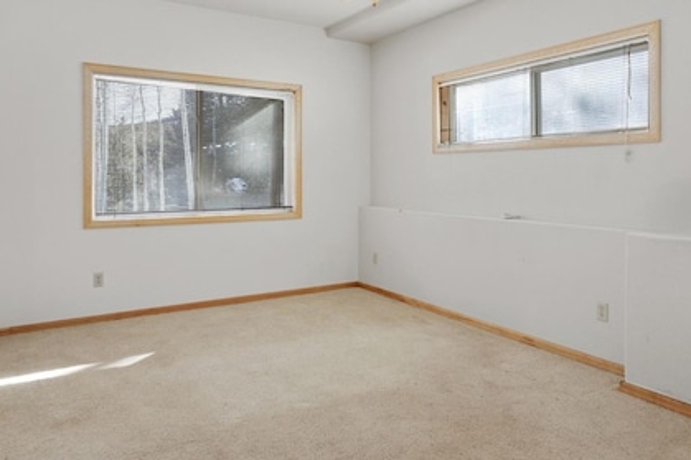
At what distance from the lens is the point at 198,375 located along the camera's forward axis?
319cm

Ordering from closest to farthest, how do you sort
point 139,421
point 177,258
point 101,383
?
point 139,421 → point 101,383 → point 177,258

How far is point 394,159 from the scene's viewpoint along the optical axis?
17.5 ft

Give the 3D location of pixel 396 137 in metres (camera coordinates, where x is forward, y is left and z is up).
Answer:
(5.28, -0.52, 0.96)

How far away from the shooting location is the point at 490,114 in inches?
169

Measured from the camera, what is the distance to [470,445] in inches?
93.6

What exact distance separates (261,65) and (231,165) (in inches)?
40.0

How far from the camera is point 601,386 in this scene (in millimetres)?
3045

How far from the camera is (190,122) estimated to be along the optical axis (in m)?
4.71

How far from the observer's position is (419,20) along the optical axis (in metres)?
4.72

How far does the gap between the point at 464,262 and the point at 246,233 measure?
2037 millimetres

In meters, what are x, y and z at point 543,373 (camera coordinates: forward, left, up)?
(3.24, -1.20, -0.86)

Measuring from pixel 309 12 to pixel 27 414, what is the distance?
3.79m

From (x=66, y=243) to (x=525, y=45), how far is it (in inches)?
153

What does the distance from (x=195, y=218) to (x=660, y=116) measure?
3.64m

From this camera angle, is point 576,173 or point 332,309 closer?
point 576,173

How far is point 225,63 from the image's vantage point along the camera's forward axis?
4710mm

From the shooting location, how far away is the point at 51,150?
3998 mm

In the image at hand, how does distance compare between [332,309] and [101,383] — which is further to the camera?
[332,309]

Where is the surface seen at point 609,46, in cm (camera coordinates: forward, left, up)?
(337, -174, 122)

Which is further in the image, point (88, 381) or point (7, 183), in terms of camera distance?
point (7, 183)

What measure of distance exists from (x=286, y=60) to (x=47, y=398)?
3.55 meters

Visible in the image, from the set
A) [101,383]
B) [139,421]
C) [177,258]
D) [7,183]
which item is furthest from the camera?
[177,258]
